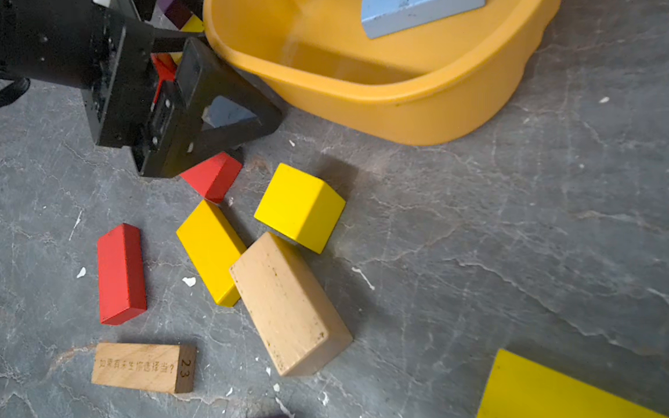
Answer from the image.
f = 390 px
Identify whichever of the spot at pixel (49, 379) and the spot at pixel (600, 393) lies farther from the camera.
the spot at pixel (49, 379)
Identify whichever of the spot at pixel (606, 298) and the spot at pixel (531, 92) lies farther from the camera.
the spot at pixel (531, 92)
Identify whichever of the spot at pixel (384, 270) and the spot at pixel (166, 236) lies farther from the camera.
the spot at pixel (166, 236)
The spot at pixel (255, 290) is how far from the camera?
around 18.3 cm
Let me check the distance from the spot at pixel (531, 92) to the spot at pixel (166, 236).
around 22.6 cm
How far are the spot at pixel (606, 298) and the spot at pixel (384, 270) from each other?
around 8.5 cm
